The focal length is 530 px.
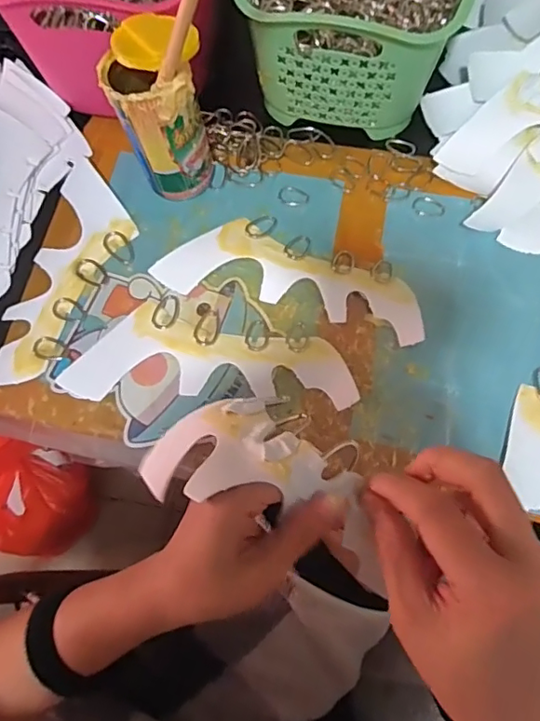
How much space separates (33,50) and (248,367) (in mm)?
353

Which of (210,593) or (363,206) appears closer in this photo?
(210,593)

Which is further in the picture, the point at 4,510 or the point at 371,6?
the point at 4,510

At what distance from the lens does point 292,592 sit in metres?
0.391

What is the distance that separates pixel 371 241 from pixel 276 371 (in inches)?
5.97

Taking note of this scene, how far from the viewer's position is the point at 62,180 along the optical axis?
0.514 m

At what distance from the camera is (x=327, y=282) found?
45.8 cm

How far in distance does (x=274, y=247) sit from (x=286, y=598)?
28.7cm

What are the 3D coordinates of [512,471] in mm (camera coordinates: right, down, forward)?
(180, 82, 395)

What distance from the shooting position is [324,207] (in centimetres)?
49.9

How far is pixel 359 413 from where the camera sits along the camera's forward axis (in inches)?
16.71

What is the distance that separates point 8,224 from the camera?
1.592 ft

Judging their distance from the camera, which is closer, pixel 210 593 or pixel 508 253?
pixel 210 593

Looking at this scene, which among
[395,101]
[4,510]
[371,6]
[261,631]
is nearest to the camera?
[261,631]

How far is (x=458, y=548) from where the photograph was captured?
22.0 centimetres

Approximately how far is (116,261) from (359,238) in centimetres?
22.0

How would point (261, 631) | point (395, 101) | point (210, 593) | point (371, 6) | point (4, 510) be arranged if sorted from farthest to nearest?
point (4, 510), point (395, 101), point (371, 6), point (261, 631), point (210, 593)

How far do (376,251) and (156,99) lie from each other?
219mm

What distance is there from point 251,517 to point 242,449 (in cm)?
3.6

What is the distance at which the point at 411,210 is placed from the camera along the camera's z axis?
49.3cm

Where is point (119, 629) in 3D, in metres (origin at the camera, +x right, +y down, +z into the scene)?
(-0.082, 0.146, 0.290)

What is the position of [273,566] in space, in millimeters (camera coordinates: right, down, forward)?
(2, 101, 261)

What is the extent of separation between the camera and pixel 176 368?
44.0cm
